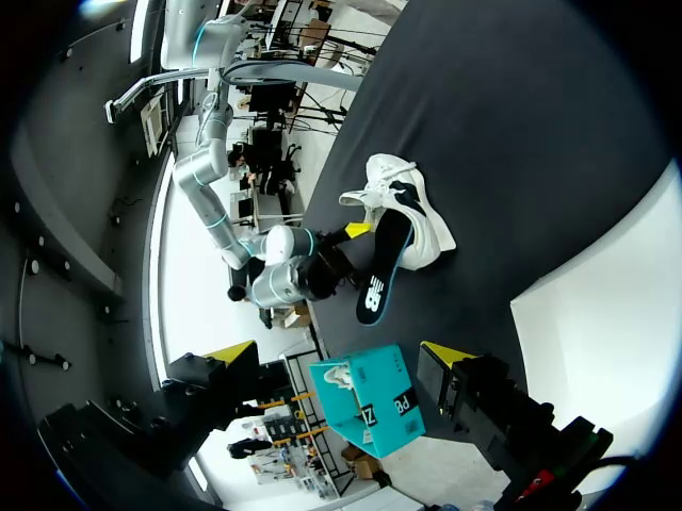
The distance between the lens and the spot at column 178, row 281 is 2.9 m.
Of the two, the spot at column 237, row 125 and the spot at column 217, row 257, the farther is the spot at column 237, row 125.
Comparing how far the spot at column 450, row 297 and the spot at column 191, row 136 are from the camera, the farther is the spot at column 191, row 136.
